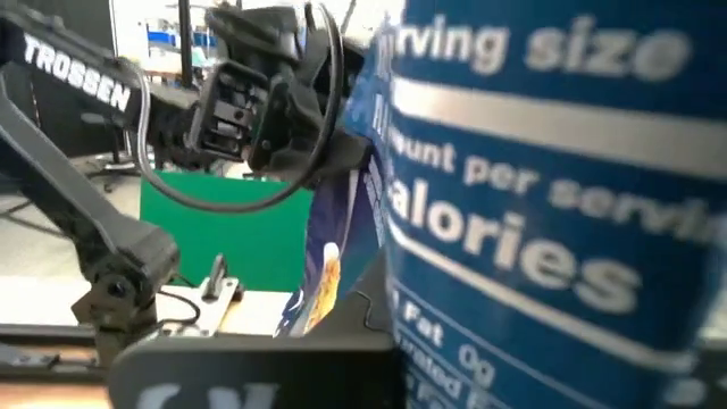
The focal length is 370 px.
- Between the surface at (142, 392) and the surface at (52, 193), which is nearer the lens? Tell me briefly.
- The surface at (142, 392) is the nearer one.
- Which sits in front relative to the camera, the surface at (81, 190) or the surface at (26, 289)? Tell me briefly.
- That would be the surface at (81, 190).
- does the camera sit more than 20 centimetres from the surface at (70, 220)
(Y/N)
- Y.
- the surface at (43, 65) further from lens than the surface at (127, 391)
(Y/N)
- Y.
